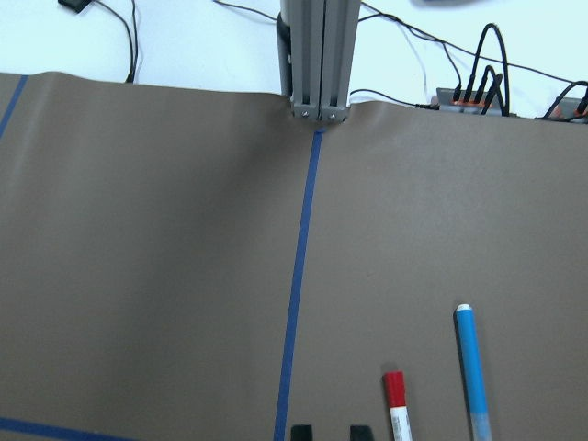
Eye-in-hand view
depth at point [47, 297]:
0.45 m
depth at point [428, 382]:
0.40 m
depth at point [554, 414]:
0.39 m
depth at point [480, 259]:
0.45 m
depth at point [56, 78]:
0.56 m
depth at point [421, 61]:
0.68 m
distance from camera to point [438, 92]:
0.63 m
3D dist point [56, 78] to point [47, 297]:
0.29 m
